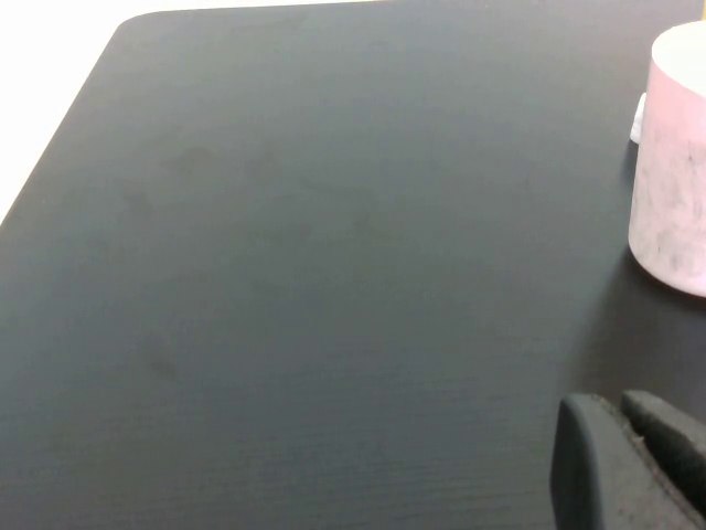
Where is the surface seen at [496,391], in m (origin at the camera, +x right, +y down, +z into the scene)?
(0.052, 0.044, 0.250)

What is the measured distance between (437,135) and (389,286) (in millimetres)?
131

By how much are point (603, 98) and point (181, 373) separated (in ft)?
0.996

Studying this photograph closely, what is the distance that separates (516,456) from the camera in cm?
22.9

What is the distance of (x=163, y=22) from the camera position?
0.553 m

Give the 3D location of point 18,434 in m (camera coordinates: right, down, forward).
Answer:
(-0.122, 0.059, 0.245)

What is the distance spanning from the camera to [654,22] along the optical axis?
50.8 cm

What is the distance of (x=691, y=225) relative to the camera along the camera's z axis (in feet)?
0.909

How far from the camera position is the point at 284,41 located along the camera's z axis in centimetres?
51.1

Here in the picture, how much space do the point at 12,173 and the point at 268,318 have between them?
0.691ft

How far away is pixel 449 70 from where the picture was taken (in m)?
0.457

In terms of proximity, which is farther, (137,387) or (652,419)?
(137,387)

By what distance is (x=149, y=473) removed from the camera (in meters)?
0.230

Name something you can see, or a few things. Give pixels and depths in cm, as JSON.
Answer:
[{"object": "pink cup", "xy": [673, 166], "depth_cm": 27.2}]

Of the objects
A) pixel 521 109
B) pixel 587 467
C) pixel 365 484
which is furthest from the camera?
pixel 521 109

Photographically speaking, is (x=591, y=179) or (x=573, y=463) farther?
(x=591, y=179)

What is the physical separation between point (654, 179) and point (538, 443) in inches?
5.00

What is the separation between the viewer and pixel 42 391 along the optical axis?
260 millimetres
